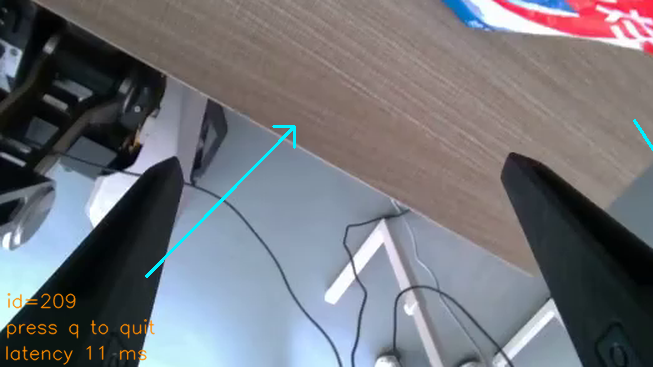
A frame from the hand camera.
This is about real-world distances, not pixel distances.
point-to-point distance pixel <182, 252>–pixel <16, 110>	27.9 inches.
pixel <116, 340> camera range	3.0 inches.
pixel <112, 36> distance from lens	10.9 inches.
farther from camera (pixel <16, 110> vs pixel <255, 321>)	Pixel <255, 321>.
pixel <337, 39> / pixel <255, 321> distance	52.4 inches.
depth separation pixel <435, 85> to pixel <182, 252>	38.5 inches.
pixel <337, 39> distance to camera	11.5 inches.
